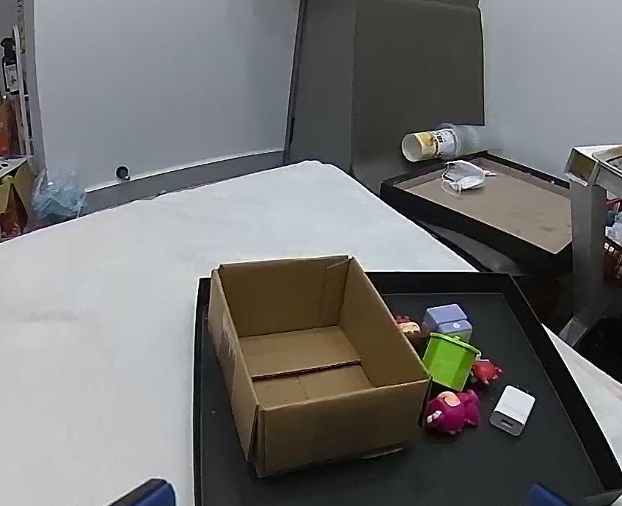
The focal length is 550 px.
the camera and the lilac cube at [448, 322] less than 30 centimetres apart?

nope

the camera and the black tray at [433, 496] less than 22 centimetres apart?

nope

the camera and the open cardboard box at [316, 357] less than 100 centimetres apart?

yep

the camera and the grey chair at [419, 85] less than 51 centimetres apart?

nope

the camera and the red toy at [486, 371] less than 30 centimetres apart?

nope

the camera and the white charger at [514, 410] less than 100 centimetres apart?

yep

